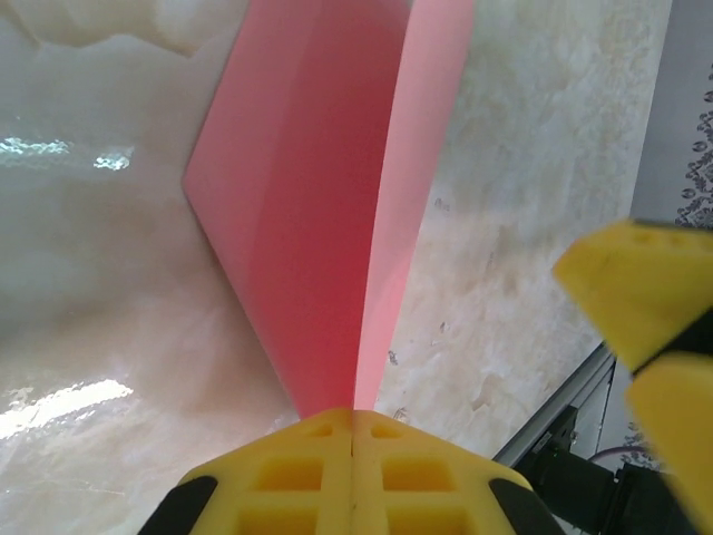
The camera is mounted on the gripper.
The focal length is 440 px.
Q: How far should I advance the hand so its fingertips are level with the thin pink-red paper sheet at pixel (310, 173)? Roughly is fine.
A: around 3 centimetres
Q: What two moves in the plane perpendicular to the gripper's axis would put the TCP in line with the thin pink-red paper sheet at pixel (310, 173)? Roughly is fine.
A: left 1 centimetre and up 5 centimetres
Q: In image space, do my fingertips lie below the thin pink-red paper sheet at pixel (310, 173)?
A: yes
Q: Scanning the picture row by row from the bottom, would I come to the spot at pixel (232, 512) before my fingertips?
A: yes
